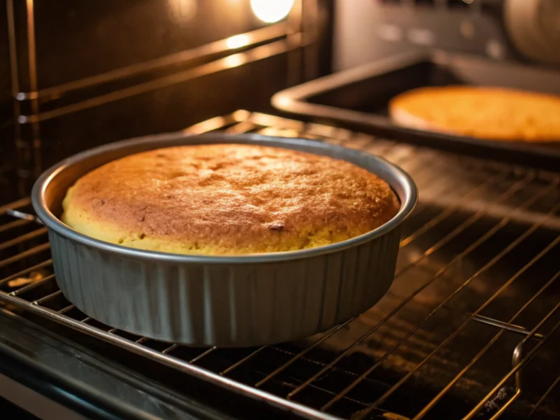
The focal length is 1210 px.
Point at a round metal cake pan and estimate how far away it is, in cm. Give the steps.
Location: (220, 278)
Endpoints: (52, 258), (392, 270)
Span in the image = sqrt((392 - 52)**2 + (270 - 258)**2) = 340 px
True span ~ 19.4 cm
Depth = focal length * true span / span in the image = 1210 * 19.4 / 340 = 69.0 cm
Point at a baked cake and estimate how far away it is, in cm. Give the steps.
Location: (227, 200)
Endpoints: (65, 200), (396, 200)
Span in the image = 396 - 65 = 331 px
True span ~ 20.5 cm
Depth = focal length * true span / span in the image = 1210 * 20.5 / 331 = 74.9 cm
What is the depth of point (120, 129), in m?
0.96
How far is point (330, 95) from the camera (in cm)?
108.1
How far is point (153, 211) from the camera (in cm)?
72.8
